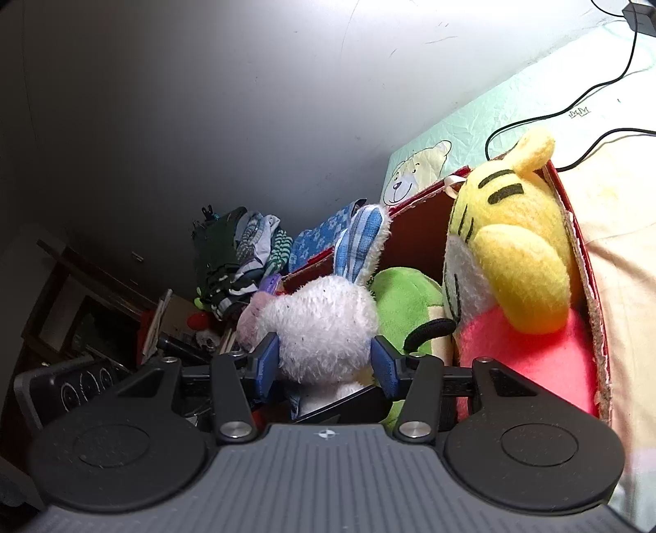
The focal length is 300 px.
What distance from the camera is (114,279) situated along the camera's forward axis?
2113 millimetres

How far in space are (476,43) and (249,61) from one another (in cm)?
44.7

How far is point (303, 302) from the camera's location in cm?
15.9

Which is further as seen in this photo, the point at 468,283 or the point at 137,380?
the point at 468,283

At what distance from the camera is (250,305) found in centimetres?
26.7

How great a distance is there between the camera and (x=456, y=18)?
1.147ft

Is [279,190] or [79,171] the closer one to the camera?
[279,190]

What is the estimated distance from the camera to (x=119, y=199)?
1.096 meters

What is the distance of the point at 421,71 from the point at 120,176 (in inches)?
43.40

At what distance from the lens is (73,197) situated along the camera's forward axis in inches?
47.53

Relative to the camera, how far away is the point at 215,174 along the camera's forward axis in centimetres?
84.3

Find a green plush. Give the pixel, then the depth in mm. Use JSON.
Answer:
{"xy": [406, 299], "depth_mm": 186}

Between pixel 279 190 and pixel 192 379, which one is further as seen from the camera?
pixel 279 190

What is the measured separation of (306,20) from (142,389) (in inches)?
23.58

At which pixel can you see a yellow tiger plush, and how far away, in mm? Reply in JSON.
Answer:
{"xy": [513, 246], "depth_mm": 92}

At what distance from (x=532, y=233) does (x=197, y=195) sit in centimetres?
102.6

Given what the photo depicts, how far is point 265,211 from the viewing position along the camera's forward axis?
92.8cm

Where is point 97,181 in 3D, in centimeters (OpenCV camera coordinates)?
(-102.1, -37.0, 102.7)

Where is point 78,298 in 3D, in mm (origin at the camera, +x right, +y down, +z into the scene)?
(-3369, 446, 3069)

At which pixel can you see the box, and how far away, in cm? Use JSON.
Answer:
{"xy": [582, 254], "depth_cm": 9.3}
